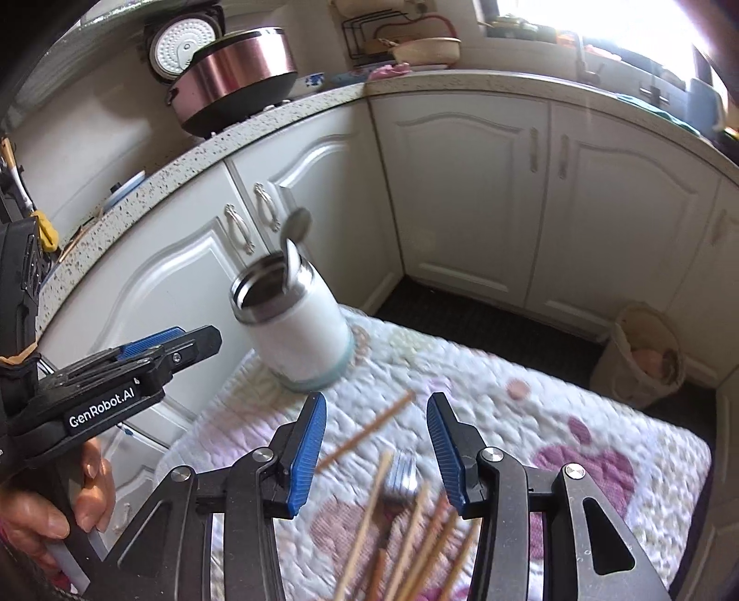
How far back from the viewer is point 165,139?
1.730 feet

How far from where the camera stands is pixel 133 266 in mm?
307

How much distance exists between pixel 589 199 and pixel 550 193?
0.334 feet

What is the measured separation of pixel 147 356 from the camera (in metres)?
0.104

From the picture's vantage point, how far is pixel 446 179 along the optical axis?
669 millimetres

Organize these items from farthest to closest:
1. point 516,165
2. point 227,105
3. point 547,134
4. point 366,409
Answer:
point 516,165
point 547,134
point 227,105
point 366,409

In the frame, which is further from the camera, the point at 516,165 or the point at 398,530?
the point at 516,165

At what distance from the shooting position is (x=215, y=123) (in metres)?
0.431

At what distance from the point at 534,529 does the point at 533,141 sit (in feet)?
2.244

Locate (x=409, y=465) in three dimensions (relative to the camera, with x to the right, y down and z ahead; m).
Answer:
(0.034, 0.123, 0.233)

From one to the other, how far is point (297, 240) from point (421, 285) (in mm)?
854

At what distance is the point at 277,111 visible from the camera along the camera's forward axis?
38.6 centimetres

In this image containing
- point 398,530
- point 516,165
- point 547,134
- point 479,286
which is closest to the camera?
point 398,530

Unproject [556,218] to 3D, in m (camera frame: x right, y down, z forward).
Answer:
(0.458, -0.272, 0.562)

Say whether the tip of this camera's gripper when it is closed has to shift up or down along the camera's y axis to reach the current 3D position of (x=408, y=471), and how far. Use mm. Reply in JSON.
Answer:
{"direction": "down", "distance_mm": 91}

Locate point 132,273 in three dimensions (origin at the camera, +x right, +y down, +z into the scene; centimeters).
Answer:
(-35.9, -8.1, 30.9)

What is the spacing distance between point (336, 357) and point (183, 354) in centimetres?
17.6

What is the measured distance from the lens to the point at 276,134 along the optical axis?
16.86 inches

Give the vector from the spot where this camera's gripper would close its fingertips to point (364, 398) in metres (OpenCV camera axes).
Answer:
(-0.009, 0.036, 0.157)

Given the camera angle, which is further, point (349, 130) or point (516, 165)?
point (349, 130)

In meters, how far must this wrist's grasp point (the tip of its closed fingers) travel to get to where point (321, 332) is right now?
0.146

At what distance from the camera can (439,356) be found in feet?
0.969

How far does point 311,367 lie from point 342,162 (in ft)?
1.796

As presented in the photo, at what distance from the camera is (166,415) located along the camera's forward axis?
1.374 feet

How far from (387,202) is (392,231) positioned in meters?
0.111

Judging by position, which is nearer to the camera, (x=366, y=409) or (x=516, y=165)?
(x=366, y=409)

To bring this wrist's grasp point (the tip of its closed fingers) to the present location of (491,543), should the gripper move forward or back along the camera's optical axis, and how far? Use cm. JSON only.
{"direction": "back", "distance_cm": 8.4}
